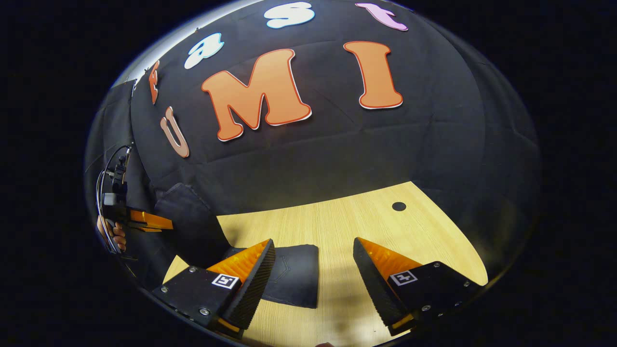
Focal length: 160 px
Find the depth of the point at (240, 70). Use centimeters. Just the number. 35.8
ok so the point at (367, 74) and the point at (296, 197), which one is further away from the camera in this shot point at (296, 197)
Need the closer of the point at (389, 156) and the point at (331, 292) to the camera. point at (331, 292)
